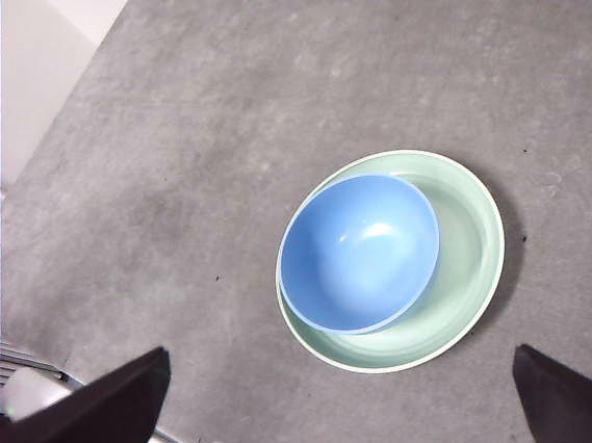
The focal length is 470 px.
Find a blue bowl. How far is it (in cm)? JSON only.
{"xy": [359, 249], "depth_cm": 42.2}
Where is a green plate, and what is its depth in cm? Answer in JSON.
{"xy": [456, 296], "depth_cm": 37.0}
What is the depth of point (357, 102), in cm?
50.2
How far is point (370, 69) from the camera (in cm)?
51.3
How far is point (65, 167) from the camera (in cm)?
69.3
